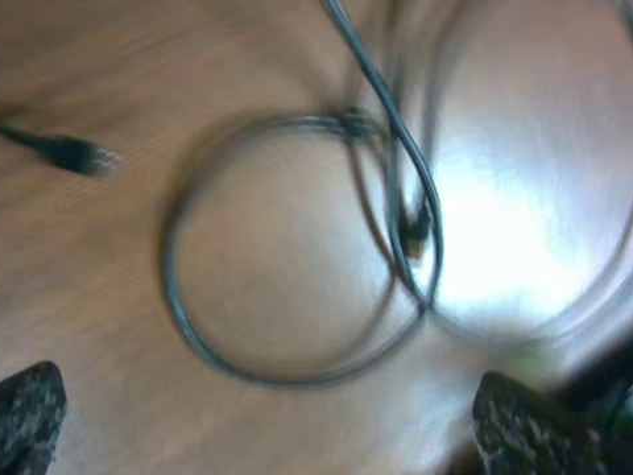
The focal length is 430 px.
Which object, the surface at <0, 364> or the surface at <257, 425>, has more distance to the camera? Tell me briefly.
Answer: It would be the surface at <257, 425>.
Please give distance of the surface at <257, 425> from the surface at <549, 260>. Give it in centimetres. Tell me briefly.
Answer: That's roughly 22.9 cm.
Is the surface at <540, 322> or the surface at <375, 260> the nearer one? Tell me briefly.
Answer: The surface at <375, 260> is the nearer one.
I want to know how far the surface at <549, 260> is from the camera. Give it in centimetres. Tell me briefly.
Answer: About 31.5 cm.
Give me the depth of the surface at <462, 273>. Give it in centimetres. Tell me briefly.
Answer: Close to 29.0 cm.
Estimate the distance between the camera and the surface at <45, 354>. Give it in centimetres. Tell me briefly.
Answer: The surface at <45, 354> sits about 20.5 cm away.
